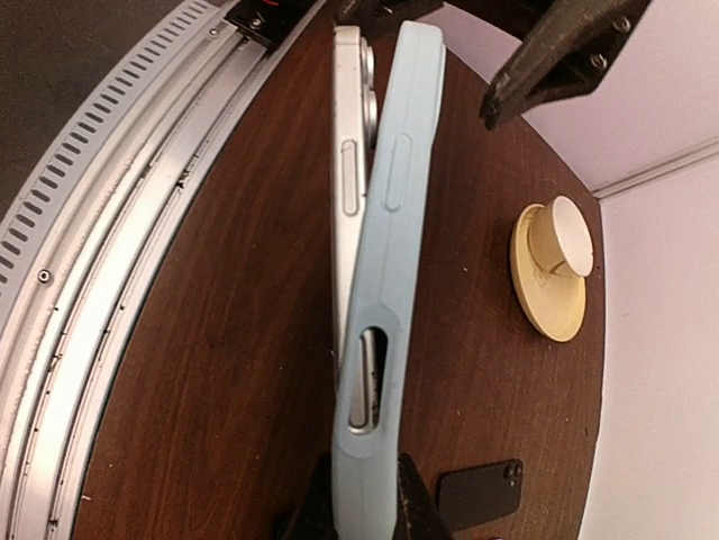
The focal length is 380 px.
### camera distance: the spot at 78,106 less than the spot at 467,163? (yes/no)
Yes

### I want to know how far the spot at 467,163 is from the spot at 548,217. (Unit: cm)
Approx. 13 cm

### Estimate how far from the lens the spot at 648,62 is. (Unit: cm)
Approx. 47 cm

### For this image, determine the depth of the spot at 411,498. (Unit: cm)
Approx. 7 cm

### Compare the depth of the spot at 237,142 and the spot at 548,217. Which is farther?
The spot at 548,217

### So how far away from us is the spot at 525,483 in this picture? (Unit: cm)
Approx. 41 cm

